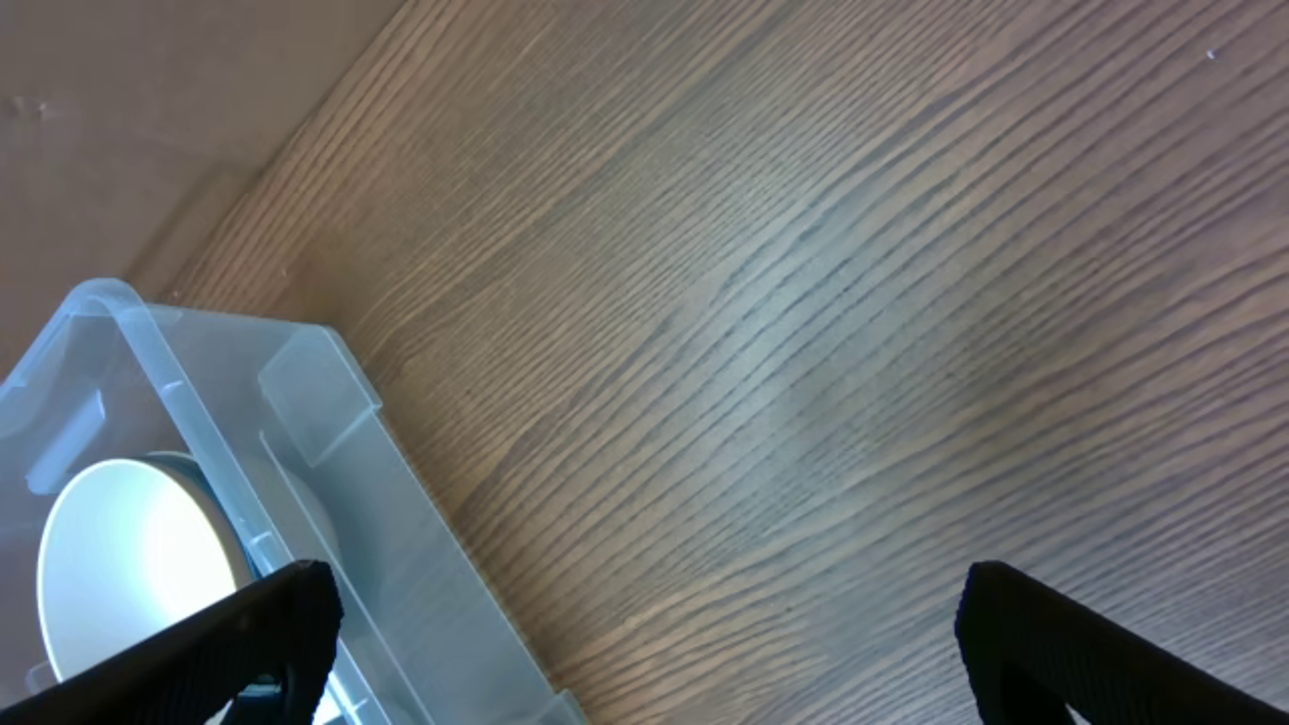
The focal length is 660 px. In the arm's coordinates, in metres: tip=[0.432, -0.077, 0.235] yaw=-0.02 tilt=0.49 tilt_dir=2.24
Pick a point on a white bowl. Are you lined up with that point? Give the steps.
White bowl: at (141, 562)
Where the gripper would land: (799, 407)
Offset right in the picture ≈ -0.373 m
Offset up in the picture ≈ -0.103 m
Picture right, in the arm's axes = (cos(yaw), sin(yaw)) = (cos(-0.02), sin(-0.02)) = (1.000, -0.020)
Picture up, in the arm's axes = (-sin(yaw), cos(yaw)) = (0.020, 1.000)
Move = offset right · picture right + offset up · picture up = -0.373 · (1.000, -0.020) + (-0.103) · (0.020, 1.000) = (-0.375, -0.096) m
Goal = tip + move = (0.432, -0.077) + (-0.375, -0.096) = (0.057, -0.173) m
Length of the move = √((-0.375)² + (-0.096)²) = 0.387 m
Lined up (within 0.02 m)? 0.387 ≥ 0.02, so no
